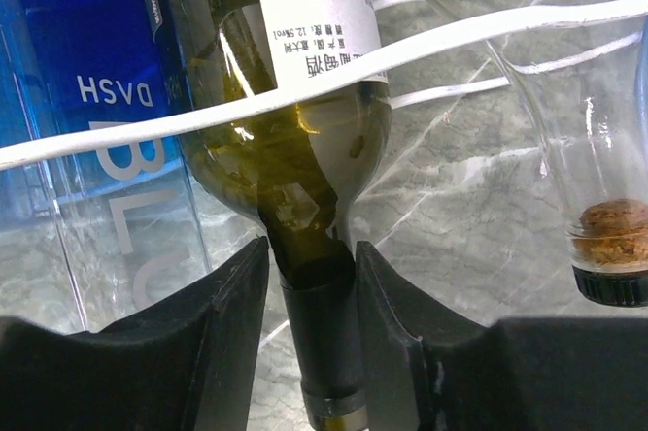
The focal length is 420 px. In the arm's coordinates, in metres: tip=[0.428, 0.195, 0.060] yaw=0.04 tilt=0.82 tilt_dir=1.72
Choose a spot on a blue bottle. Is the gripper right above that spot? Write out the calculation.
Blue bottle: at (34, 52)
Spot straight below the gripper: (310, 248)
Error right in the picture ≈ -0.078 m
Error up in the picture ≈ 0.062 m
Picture right, in the arm's axes = (cos(yaw), sin(yaw)) = (cos(0.04), sin(0.04)) = (0.999, 0.040)
Picture up, in the arm's axes = (-sin(yaw), cos(yaw)) = (-0.040, 0.999)
Move = error right * picture right + error up * picture up = -0.078 * (0.999, 0.040) + 0.062 * (-0.040, 0.999) = (-0.080, 0.059) m
Goal = tip + move = (0.428, 0.195) + (-0.080, 0.059) = (0.348, 0.254) m
Length of the move = sqrt((-0.080)^2 + 0.059^2) = 0.099 m
Lined up (within 0.02 m)? 0.099 >= 0.02, so no
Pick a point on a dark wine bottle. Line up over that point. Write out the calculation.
Dark wine bottle: at (262, 27)
Spot straight below the gripper: (310, 248)
Error right in the picture ≈ -0.008 m
Error up in the picture ≈ 0.066 m
Picture right, in the arm's axes = (cos(yaw), sin(yaw)) = (cos(0.04), sin(0.04)) = (0.999, 0.040)
Picture up, in the arm's axes = (-sin(yaw), cos(yaw)) = (-0.040, 0.999)
Move = error right * picture right + error up * picture up = -0.008 * (0.999, 0.040) + 0.066 * (-0.040, 0.999) = (-0.011, 0.066) m
Goal = tip + move = (0.428, 0.195) + (-0.011, 0.066) = (0.417, 0.261) m
Length of the move = sqrt((-0.011)^2 + 0.066^2) = 0.067 m
Lined up already (within 0.02 m)? 0.067 >= 0.02, so no
